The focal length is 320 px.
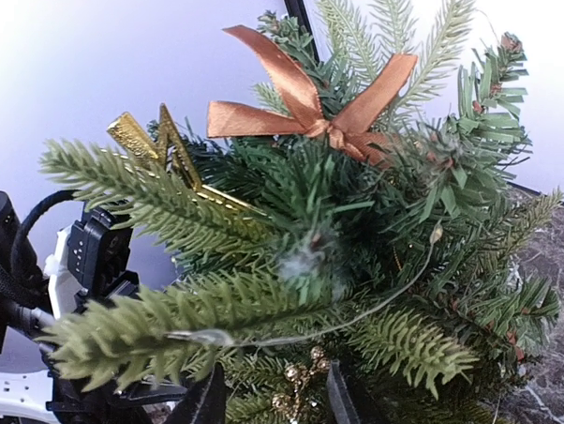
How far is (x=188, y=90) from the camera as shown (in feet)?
1.76

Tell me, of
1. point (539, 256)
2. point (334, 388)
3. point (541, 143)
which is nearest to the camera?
point (334, 388)

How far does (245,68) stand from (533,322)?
62.8 cm

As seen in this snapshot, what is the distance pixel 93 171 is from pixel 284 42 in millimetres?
77

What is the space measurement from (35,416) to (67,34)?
529mm

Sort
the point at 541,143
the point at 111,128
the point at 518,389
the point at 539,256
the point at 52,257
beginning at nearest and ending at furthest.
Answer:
the point at 111,128, the point at 52,257, the point at 518,389, the point at 539,256, the point at 541,143

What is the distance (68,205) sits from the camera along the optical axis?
44.3 centimetres

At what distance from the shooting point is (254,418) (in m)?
0.13

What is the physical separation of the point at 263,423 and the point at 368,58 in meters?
0.18

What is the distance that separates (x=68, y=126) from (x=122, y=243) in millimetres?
372

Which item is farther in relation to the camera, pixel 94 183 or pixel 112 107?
pixel 112 107

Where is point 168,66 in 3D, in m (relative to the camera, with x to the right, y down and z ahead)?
(-0.195, -0.252, 0.491)

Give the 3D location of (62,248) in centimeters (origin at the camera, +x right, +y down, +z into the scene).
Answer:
(-12.2, 2.0, 14.8)

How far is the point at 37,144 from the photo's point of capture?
37.9cm

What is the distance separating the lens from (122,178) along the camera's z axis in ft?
0.31

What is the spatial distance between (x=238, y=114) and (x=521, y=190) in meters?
0.61

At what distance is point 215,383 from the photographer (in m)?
0.08

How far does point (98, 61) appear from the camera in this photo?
15.96 inches

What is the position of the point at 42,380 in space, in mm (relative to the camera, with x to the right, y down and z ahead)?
(-304, 213, 289)

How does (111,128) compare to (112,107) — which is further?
(112,107)

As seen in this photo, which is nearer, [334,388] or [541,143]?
[334,388]

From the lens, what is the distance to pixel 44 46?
1.100ft

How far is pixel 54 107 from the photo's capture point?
38.2 cm
